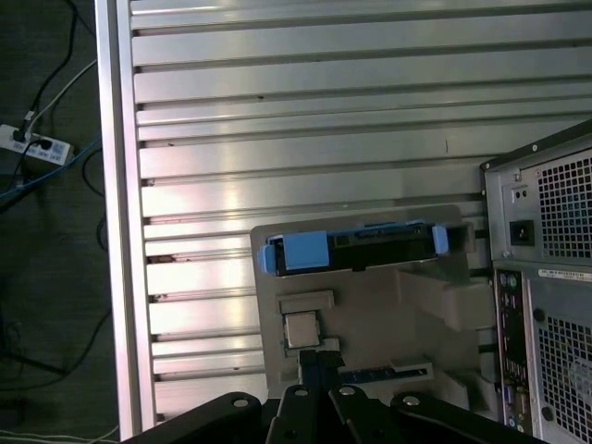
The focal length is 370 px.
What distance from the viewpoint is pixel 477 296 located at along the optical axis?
234mm

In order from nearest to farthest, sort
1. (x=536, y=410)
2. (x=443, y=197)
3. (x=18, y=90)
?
(x=536, y=410), (x=443, y=197), (x=18, y=90)

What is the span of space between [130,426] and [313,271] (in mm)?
287

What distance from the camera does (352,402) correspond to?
0.108 meters

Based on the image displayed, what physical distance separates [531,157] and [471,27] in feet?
0.577

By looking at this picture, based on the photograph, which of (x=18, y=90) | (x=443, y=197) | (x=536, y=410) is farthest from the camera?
(x=18, y=90)

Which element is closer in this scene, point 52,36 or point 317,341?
point 317,341

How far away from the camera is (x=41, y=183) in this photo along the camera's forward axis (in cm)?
119.9

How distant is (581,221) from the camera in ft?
0.897

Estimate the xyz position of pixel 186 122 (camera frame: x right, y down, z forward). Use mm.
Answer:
(-113, -109, 383)

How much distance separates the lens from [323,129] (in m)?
0.387

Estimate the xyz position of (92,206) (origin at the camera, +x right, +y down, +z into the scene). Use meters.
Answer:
(-0.665, -0.064, 1.201)

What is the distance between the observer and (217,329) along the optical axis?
1.228ft

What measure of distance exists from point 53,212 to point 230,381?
1.117 meters

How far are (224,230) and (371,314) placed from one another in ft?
0.565

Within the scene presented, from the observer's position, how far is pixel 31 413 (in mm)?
1169

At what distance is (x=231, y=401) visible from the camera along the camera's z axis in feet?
0.355

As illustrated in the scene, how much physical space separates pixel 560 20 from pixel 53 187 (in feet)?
4.441

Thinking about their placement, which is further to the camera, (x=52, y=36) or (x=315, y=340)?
(x=52, y=36)

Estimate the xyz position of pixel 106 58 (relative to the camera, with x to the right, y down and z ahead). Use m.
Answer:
(-0.196, -0.175, 0.380)

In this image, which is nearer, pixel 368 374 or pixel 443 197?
pixel 368 374

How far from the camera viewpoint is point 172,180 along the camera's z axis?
1.256ft

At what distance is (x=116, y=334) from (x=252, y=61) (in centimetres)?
31.7
